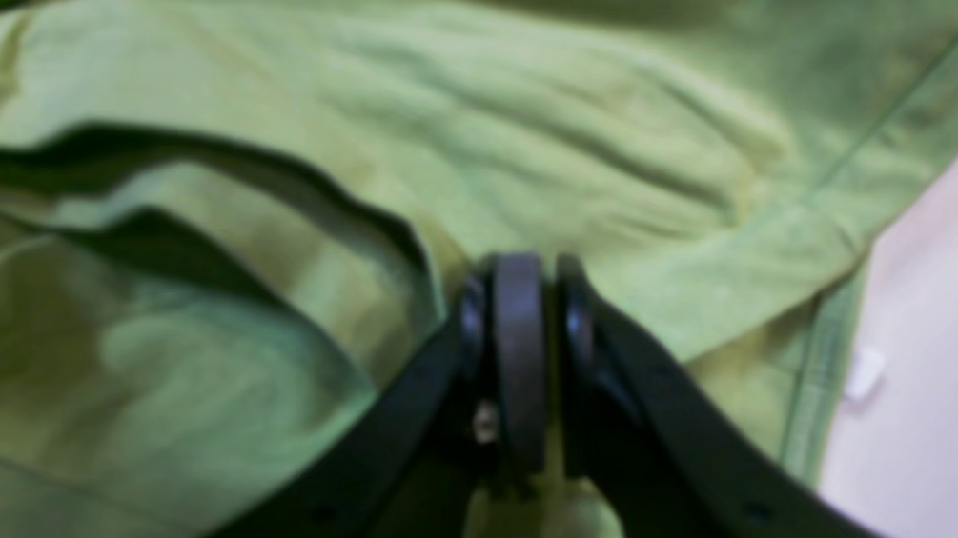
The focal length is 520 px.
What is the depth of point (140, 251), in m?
0.11
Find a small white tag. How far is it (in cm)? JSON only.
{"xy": [868, 362], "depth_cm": 13.1}
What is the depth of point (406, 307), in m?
0.11
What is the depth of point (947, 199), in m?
0.13
